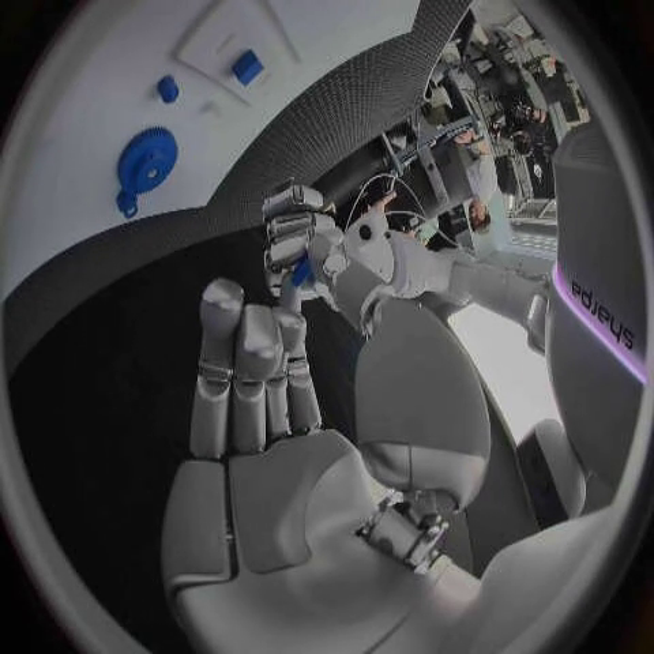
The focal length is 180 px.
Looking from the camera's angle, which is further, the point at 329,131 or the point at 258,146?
the point at 329,131

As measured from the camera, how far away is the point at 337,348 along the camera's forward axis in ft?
6.99

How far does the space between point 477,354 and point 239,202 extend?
2.12 meters

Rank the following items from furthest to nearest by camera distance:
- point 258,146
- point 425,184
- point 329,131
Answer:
point 425,184, point 329,131, point 258,146

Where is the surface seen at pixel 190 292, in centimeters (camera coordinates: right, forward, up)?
(-58.9, 69.0, 12.1)

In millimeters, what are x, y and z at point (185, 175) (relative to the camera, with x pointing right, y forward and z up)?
(-167, 159, 149)

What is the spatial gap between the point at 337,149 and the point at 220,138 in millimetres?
393

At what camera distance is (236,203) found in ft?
1.12

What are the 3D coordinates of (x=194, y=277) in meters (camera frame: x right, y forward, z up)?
(-0.602, 0.730, 0.184)

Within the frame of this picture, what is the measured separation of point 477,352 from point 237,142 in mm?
2170

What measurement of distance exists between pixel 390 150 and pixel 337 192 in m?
0.55

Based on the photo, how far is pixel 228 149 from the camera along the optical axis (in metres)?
0.18

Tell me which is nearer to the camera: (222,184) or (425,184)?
(222,184)

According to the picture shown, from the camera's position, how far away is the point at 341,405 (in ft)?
5.78

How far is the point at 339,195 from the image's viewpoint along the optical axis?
1330 millimetres

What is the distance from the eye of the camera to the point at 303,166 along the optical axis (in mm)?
414

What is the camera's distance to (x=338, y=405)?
5.651ft

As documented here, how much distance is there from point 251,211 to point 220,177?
0.772ft

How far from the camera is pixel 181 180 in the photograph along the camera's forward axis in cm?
16.1

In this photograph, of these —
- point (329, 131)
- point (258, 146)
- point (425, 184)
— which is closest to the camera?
point (258, 146)

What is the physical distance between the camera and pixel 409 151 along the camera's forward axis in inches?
34.50

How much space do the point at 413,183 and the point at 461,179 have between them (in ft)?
1.12
